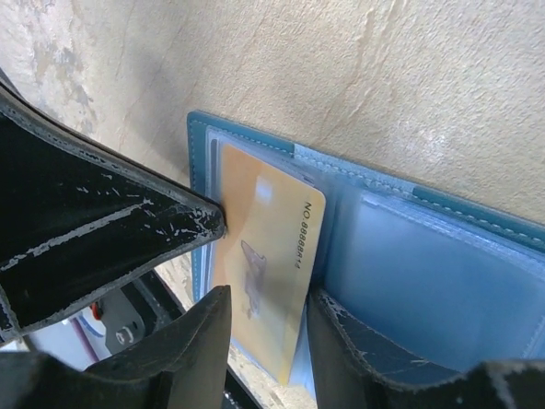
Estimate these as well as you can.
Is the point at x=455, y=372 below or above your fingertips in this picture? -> below
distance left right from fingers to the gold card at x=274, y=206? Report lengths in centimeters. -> right: 0.3
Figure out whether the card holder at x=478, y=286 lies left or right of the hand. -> right
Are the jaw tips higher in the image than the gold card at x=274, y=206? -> no
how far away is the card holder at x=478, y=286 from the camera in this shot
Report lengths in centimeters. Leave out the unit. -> 10.5
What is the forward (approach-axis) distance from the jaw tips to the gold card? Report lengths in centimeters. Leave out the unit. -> 2.2
